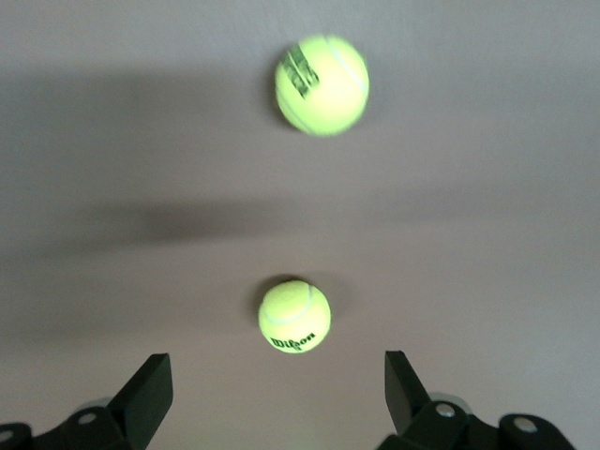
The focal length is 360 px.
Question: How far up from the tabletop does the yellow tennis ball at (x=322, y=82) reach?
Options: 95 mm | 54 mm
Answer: 54 mm

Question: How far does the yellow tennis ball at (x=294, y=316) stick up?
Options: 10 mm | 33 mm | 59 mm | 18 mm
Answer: 59 mm

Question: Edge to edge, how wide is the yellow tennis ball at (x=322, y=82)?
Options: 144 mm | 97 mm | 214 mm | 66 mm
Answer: 66 mm

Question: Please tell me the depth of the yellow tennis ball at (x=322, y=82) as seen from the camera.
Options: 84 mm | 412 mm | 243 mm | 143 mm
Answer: 243 mm

